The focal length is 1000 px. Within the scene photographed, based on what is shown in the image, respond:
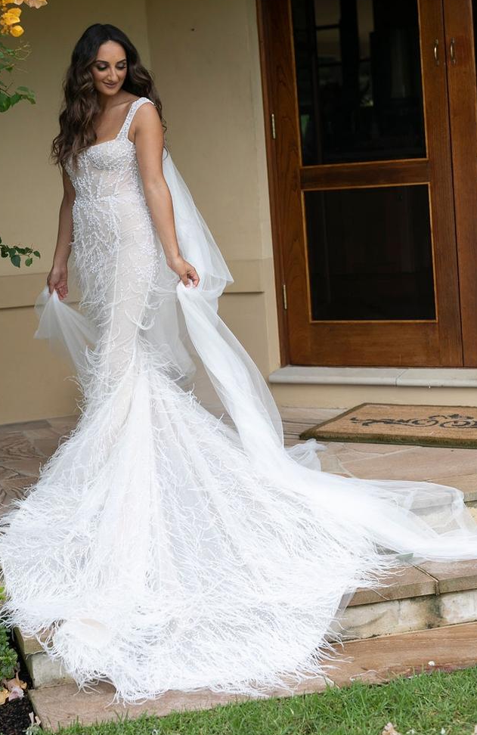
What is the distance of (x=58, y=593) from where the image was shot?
10.6 ft

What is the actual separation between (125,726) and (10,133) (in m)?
3.81

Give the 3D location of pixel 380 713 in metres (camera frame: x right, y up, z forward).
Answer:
(0.39, -0.95, 2.75)

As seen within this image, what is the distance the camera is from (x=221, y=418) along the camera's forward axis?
3781mm

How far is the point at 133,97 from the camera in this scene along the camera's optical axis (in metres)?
3.56

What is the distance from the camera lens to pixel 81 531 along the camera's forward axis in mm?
3458

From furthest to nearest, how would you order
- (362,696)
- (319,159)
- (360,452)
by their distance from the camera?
(319,159), (360,452), (362,696)

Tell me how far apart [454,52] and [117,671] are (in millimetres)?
3634

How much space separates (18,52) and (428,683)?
4.13m

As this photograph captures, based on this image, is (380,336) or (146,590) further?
(380,336)

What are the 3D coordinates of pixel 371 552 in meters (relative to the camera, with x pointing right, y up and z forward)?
(0.46, -0.64, 3.47)

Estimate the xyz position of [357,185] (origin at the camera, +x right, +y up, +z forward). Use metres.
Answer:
(0.65, 1.00, 5.47)

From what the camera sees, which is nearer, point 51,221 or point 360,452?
point 360,452

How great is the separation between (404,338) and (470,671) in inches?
109

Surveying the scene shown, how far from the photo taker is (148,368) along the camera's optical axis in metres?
3.72

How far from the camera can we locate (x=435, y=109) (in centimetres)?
522

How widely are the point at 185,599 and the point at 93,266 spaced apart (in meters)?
1.33

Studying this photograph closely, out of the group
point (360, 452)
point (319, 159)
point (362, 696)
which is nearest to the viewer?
point (362, 696)

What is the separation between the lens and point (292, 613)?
10.3 feet

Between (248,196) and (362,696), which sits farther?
(248,196)

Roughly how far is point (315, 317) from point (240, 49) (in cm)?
154

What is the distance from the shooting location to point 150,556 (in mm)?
3295

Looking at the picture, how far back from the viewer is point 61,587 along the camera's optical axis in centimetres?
324
